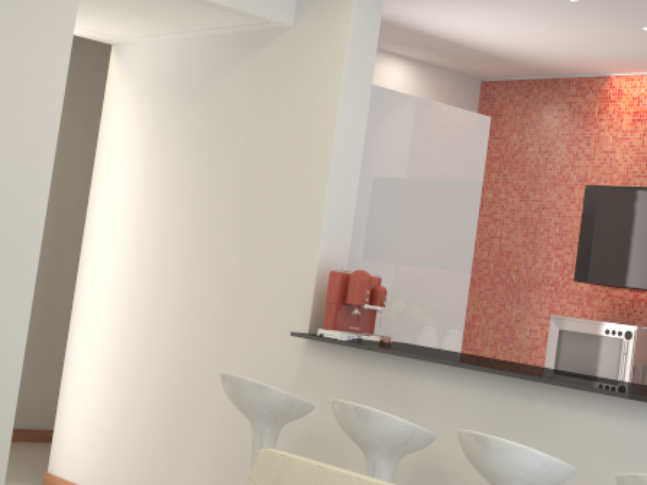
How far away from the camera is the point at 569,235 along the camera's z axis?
9.07 metres

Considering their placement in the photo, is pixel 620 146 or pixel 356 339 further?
pixel 620 146

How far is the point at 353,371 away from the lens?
5965 mm

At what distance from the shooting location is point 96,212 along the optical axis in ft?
26.2

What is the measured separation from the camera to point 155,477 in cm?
712

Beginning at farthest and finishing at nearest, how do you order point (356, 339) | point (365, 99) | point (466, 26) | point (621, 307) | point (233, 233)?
1. point (621, 307)
2. point (466, 26)
3. point (233, 233)
4. point (365, 99)
5. point (356, 339)

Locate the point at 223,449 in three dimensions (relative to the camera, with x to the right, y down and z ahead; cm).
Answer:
(-51, 106, 667)

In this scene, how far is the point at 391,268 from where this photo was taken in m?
6.80

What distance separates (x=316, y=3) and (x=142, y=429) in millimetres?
2567

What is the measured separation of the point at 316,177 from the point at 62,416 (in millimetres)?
2628

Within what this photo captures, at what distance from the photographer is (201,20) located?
6885 mm

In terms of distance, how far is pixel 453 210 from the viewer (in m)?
7.07

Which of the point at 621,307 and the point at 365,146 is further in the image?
the point at 621,307

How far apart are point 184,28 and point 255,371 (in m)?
1.99

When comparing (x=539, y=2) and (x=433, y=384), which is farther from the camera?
(x=539, y=2)

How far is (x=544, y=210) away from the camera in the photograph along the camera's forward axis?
9279 millimetres

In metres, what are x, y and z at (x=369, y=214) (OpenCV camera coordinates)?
(0.24, -0.14, 6.69)

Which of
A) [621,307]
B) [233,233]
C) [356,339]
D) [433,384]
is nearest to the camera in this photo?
[433,384]

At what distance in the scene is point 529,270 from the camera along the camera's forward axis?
9.33 metres

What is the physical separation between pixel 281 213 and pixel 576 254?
3.18m

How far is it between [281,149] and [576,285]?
3.19 meters

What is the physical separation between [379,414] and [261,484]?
3.42 feet

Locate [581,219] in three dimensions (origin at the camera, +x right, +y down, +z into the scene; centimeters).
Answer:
(183, -16, 900)
